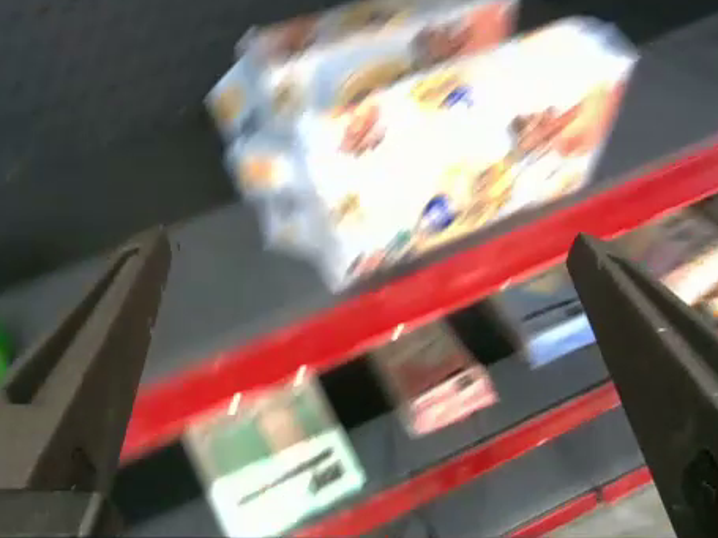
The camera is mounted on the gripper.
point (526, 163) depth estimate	33.2 centimetres
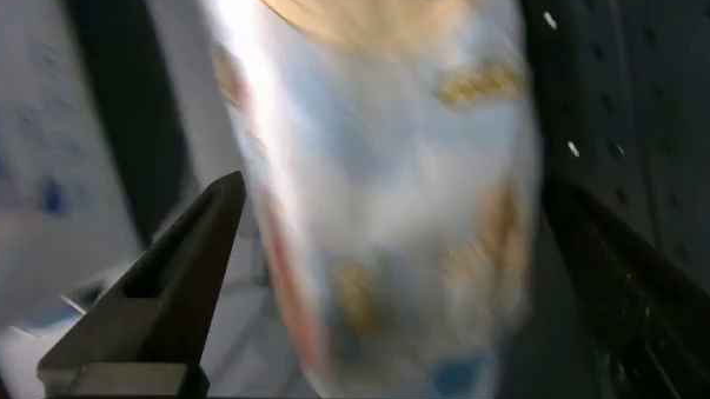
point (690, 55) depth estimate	15.1 centimetres
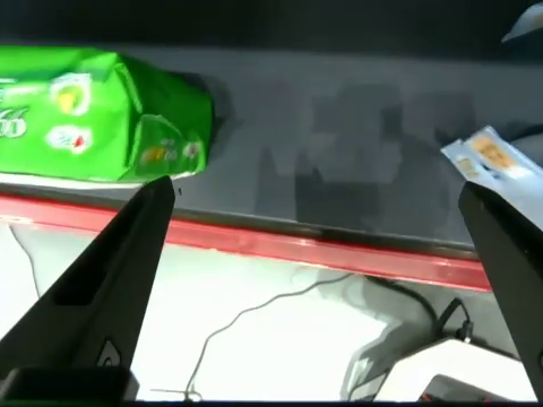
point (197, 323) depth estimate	119.1 centimetres
